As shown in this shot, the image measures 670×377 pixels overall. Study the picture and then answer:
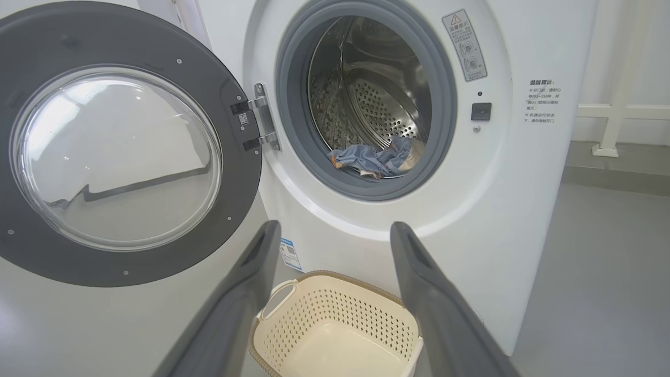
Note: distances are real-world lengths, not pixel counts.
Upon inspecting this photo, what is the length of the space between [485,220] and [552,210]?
3.07 inches

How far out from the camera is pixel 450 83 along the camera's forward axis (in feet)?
1.198

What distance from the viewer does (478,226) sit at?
40.8 cm

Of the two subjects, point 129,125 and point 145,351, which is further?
point 145,351

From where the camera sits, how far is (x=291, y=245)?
0.731 meters

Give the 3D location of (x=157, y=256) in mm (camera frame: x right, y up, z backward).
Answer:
(-330, -126, -495)

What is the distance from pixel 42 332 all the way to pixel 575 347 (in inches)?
53.27

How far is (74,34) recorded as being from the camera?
367 mm

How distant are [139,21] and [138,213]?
0.976 feet

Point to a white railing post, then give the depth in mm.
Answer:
(615, 111), 927 mm

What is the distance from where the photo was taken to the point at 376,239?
21.30 inches

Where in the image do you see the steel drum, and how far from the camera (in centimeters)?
(379, 115), 82.4 centimeters

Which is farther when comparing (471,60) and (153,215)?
(153,215)

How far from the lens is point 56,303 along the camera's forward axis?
2.759 ft

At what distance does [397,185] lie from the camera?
0.476 metres

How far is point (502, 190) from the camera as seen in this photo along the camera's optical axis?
1.202ft

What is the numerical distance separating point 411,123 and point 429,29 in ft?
1.415

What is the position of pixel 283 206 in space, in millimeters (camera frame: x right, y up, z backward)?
(-125, -43, -664)

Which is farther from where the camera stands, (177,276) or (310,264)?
(177,276)
